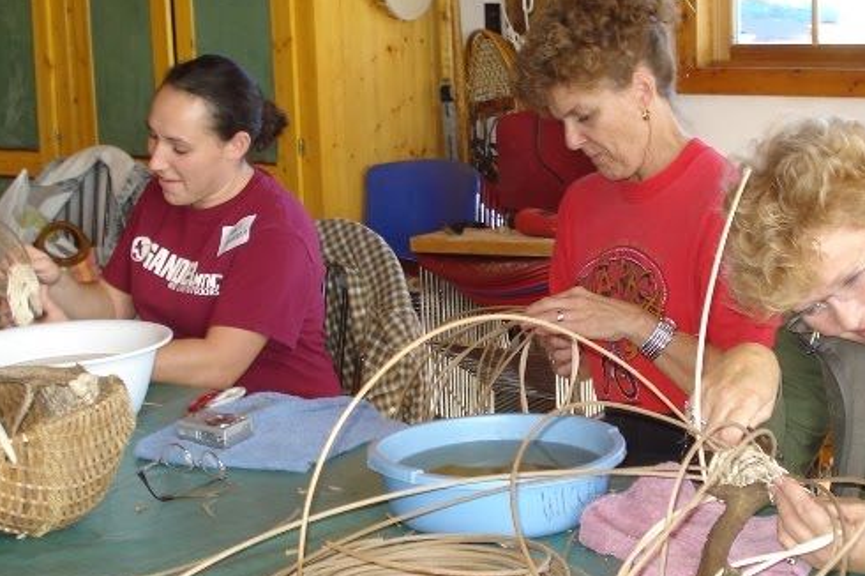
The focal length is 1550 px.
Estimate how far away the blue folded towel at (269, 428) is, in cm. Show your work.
Edge pixels: (150, 433), (390, 433)
Actual size ≈ 34.6 cm
Size in pixels = 390 - 150 = 240 px
Depth = focal length × actual size / size in pixels = 1550 × 34.6 / 240 = 223.5 cm
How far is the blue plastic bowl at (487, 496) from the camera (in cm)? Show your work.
Edge pixels: (368, 460), (623, 460)
Actual size ≈ 29.3 cm
Size in pixels = 623 - 368 = 255 px
Depth = focal length × actual size / size in pixels = 1550 × 29.3 / 255 = 178.1 cm
